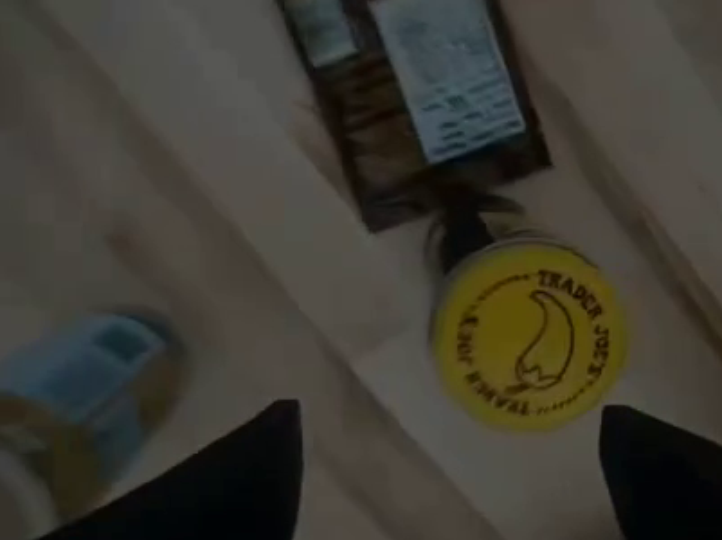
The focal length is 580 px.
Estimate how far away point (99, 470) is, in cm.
19.0
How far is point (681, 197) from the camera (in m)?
0.239
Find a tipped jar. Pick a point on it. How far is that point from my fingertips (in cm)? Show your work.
Where the fingertips would meet: at (459, 418), depth ≈ 10.9 cm
Tipped jar: at (523, 335), depth ≈ 14.3 cm
Ahead = object depth − fingertip depth = 14.3 − 10.9 = 3.4 cm
Right of the fingertips ≈ 1.9 cm
Down from the fingertips ≈ -1.5 cm
Total distance = √(ahead² + right² + down²) = √(3.4² + 1.9² + (-1.5)²) = 4.2 cm
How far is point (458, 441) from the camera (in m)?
0.278
